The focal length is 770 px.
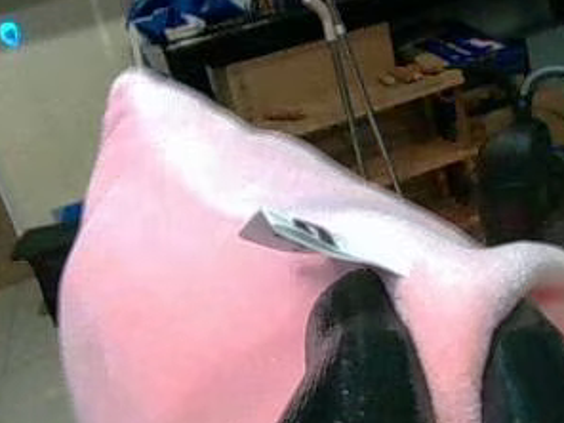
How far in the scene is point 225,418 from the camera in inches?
4.80

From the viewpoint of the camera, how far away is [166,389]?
0.461ft

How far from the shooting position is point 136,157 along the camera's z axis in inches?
8.38

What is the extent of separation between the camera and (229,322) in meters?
0.134

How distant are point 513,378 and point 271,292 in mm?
63

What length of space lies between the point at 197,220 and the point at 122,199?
0.153 feet

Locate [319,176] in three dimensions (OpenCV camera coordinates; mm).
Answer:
(9, -8, 173)

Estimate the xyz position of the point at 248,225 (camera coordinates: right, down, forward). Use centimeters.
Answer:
(-0.5, 0.3, 13.1)

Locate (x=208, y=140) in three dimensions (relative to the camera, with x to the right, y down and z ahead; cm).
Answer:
(-1.8, -1.8, 20.0)

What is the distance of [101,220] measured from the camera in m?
0.211

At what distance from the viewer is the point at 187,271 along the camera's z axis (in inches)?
6.10

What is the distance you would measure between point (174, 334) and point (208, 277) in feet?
0.041

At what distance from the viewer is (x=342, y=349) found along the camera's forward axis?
0.241 feet

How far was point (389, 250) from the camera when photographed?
0.315ft

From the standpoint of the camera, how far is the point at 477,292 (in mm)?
80
